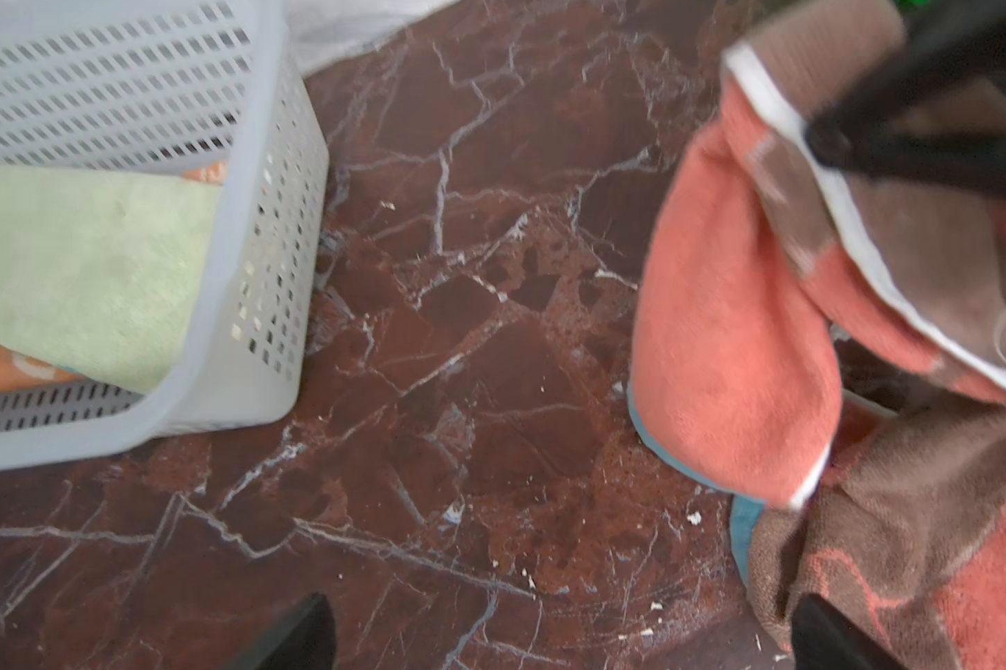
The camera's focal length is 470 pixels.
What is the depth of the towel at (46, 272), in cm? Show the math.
Physical size: about 12.7 cm
Opposite edges: (28, 355), (69, 170)
Size in the image = sqrt((69 - 28)^2 + (355 - 170)^2) = 189 px
Depth = focal length * physical size / size in the image = 470 * 12.7 / 189 = 31.6 cm
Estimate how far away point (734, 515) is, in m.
0.23
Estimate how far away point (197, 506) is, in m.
0.27
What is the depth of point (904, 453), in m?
0.20
